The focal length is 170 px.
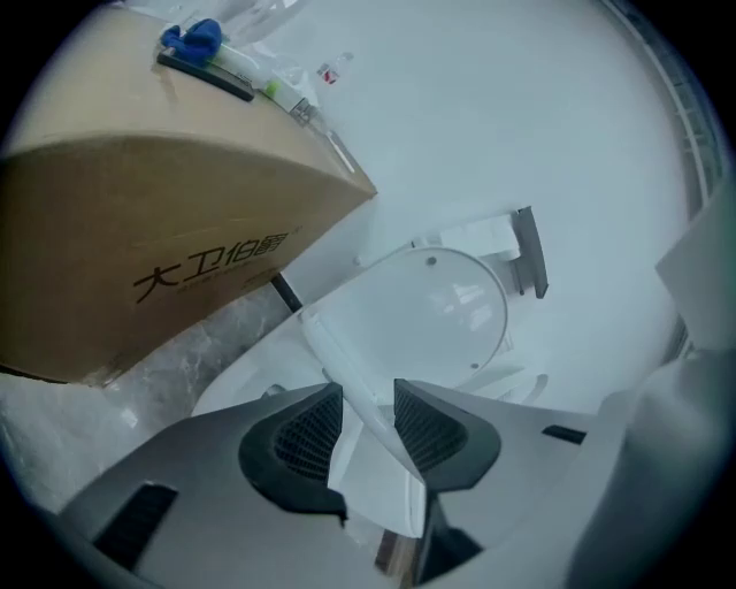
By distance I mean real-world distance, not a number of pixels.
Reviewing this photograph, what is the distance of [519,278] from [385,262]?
1.730 feet

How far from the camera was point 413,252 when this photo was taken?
1.016 ft

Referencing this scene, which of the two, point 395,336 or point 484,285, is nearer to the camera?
point 484,285

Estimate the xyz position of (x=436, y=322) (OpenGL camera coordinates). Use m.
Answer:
(0.142, -0.057, -0.343)

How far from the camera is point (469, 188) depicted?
0.445 metres

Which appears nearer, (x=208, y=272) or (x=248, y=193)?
(x=248, y=193)

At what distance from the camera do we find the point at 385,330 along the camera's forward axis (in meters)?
0.367

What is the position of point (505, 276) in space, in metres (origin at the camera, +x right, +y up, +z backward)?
(0.489, 0.066, -0.523)

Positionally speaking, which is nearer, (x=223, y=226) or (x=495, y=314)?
(x=223, y=226)

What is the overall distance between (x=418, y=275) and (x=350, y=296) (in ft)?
0.460

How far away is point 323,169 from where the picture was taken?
0.239 metres

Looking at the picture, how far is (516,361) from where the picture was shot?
0.637m

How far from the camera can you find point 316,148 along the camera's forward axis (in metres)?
0.279

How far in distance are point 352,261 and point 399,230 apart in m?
0.213

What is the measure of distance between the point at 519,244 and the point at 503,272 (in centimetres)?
12.5

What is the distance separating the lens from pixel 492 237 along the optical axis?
1.398 ft

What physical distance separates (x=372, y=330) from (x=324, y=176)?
0.309 m

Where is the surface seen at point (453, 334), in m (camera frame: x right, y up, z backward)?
(0.183, -0.083, -0.344)

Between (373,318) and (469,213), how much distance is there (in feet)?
1.492

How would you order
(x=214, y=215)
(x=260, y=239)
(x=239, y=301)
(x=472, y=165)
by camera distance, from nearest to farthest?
(x=214, y=215)
(x=260, y=239)
(x=472, y=165)
(x=239, y=301)

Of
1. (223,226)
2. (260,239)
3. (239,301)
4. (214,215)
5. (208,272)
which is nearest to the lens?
(214,215)

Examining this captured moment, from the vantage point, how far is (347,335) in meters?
0.377

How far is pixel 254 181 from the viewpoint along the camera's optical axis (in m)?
0.160
